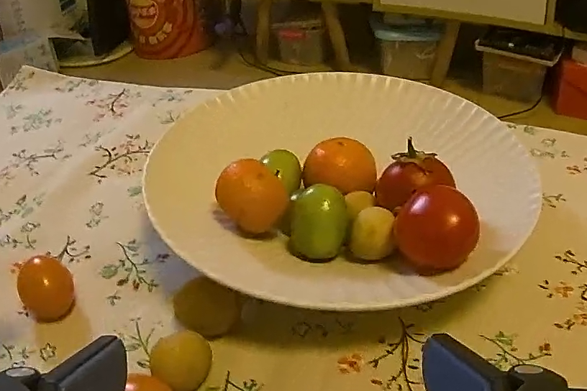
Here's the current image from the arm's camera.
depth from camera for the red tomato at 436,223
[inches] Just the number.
8

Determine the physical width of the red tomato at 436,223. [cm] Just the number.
4

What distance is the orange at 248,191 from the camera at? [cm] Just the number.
25

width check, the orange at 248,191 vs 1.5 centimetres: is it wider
Yes.

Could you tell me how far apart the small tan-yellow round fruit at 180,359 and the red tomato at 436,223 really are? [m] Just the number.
0.12

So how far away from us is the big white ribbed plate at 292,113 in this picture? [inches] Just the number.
14

